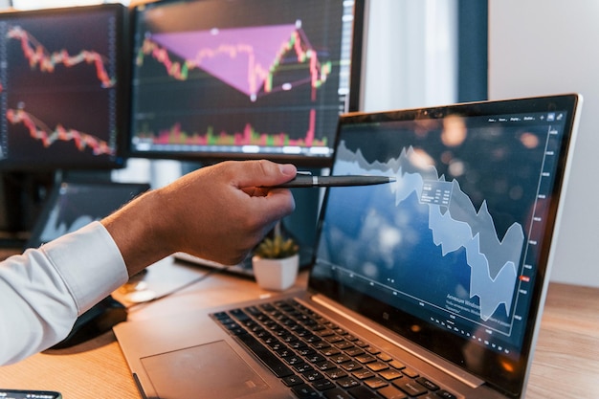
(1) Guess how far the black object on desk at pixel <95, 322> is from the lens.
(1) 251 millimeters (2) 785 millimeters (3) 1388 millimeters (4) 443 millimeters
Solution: 2
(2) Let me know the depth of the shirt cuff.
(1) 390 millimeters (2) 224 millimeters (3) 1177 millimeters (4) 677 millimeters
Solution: 4
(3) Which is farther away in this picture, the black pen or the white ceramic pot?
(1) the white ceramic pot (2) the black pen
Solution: 1
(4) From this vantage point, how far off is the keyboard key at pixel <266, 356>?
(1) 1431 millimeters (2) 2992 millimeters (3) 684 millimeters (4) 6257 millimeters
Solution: 3
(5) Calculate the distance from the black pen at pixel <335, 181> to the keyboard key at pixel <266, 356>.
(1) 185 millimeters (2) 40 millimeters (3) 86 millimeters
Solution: 1
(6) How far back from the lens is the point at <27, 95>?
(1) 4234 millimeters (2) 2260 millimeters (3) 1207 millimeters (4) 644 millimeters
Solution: 3
